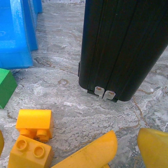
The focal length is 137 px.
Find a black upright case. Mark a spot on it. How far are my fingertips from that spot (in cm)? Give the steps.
Where the fingertips would meet: at (71, 135), depth ≈ 9.3 cm
Black upright case: at (125, 45), depth ≈ 10.0 cm
Ahead = object depth - fingertip depth = 10.0 - 9.3 = 0.7 cm
Right of the fingertips ≈ 4.0 cm
Down from the fingertips ≈ -6.4 cm
Straight-line distance = √(ahead² + right² + down²) = √(0.7² + 4.0² + (-6.4)²) = 7.6 cm
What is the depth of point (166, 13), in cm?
7.7
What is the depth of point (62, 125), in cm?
15.8
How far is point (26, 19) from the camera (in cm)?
18.4
